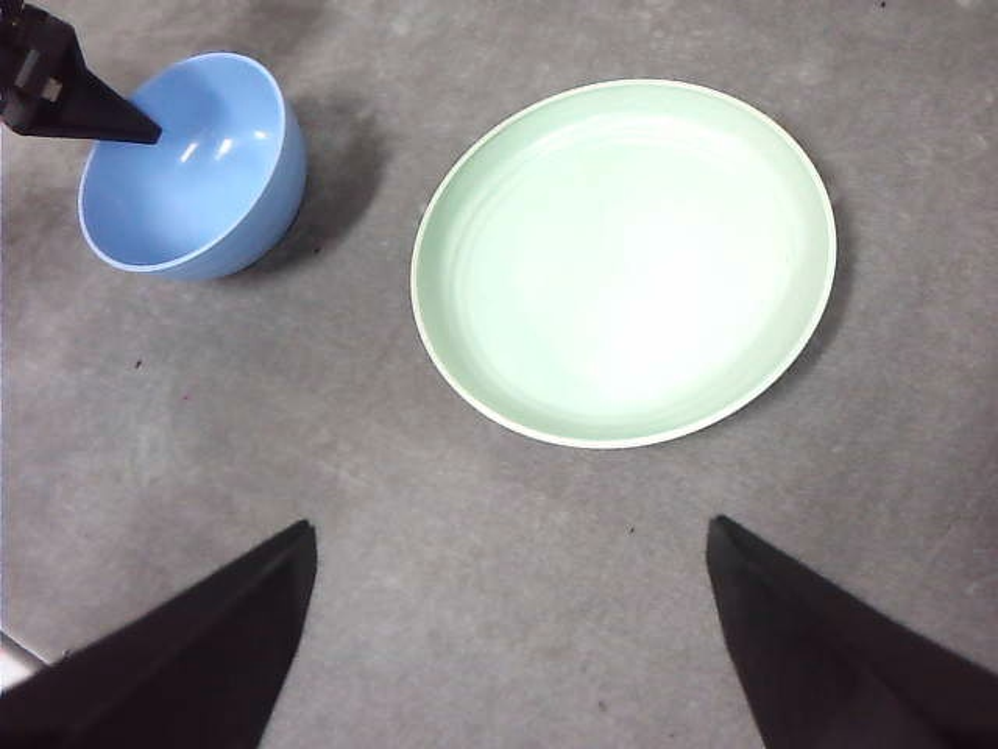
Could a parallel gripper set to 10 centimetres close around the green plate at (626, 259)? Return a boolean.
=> false
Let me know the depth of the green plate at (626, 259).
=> Seen from the camera, the green plate at (626, 259) lies at a depth of 35.4 centimetres.
